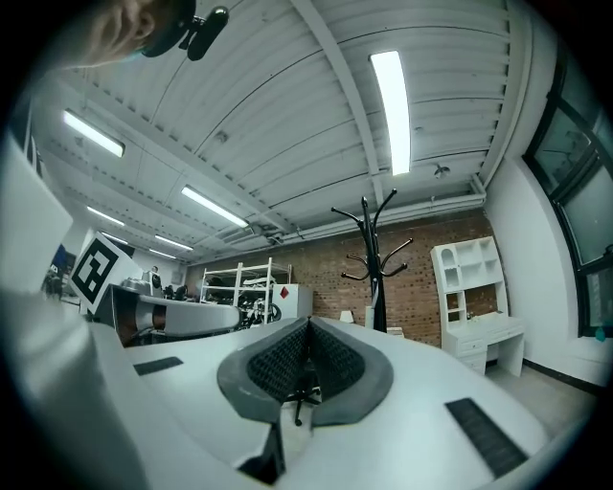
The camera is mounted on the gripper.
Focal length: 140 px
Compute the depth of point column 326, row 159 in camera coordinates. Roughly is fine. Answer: Maybe 5 feet.
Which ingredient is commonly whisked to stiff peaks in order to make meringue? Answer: Egg whites
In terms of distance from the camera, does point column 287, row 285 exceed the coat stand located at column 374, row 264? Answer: Yes
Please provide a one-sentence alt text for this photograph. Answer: A fisheye view from a gripper shows a spacious room with a brick wall, a black coat stand and white furniture beneath a white ceiling.
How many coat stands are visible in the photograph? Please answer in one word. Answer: One
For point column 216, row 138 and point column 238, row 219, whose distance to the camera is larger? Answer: It would be point column 238, row 219.
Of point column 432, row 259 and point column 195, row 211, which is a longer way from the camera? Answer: Point column 195, row 211 is the more distant one.
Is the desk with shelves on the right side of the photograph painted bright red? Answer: No, it is white.
